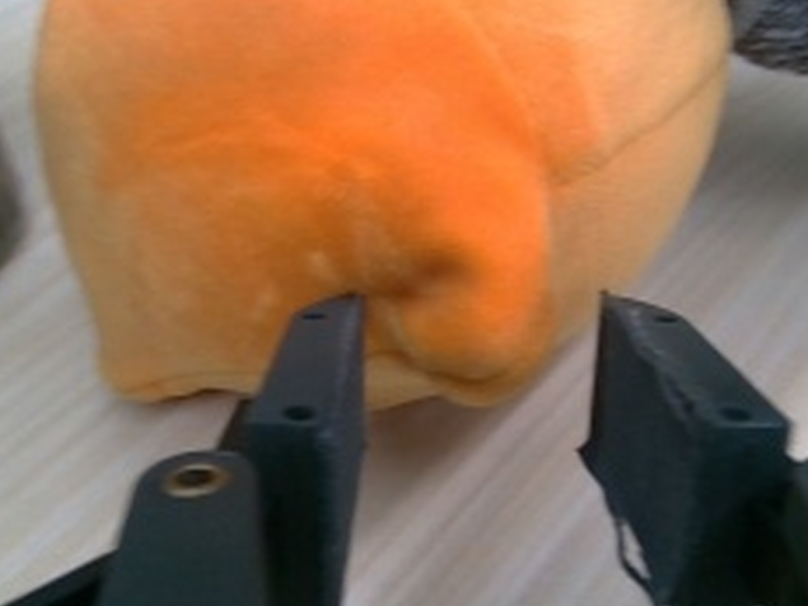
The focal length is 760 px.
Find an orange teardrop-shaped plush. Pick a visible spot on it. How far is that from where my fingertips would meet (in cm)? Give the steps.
Where the fingertips would meet: pixel (481, 372), depth ≈ 11.4 cm
Orange teardrop-shaped plush: pixel (376, 96), depth ≈ 11.7 cm
Forward = object depth − fingertip depth = 11.7 − 11.4 = 0.3 cm
Right of the fingertips ≈ -1.6 cm
Down from the fingertips ≈ -4.2 cm
Straight-line distance = √(forward² + right² + down²) = √(0.3² + (-1.6)² + (-4.2)²) = 4.5 cm
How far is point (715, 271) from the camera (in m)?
0.197
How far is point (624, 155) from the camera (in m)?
0.127
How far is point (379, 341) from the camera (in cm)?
12.1
